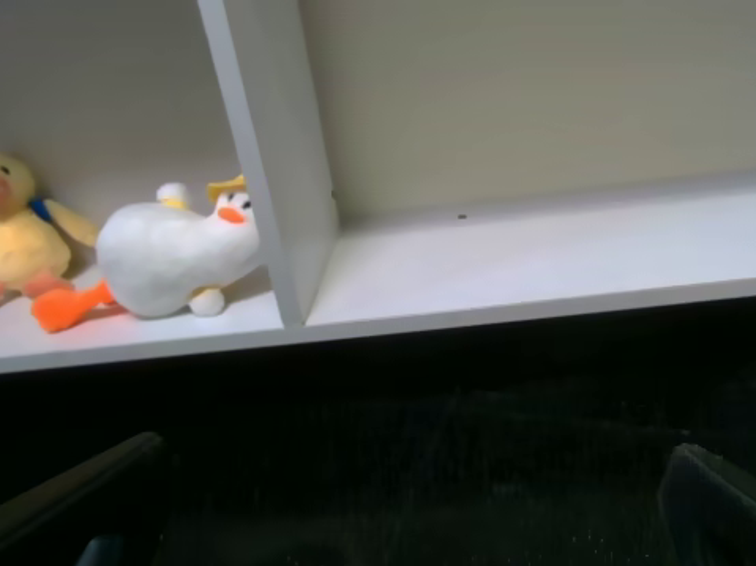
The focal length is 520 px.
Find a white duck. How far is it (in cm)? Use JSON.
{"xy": [175, 254], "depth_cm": 33.0}
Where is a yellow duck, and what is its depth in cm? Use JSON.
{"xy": [11, 237], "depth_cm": 39.3}
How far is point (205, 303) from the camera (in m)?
0.345
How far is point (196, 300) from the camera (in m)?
0.346
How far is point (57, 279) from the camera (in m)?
0.399
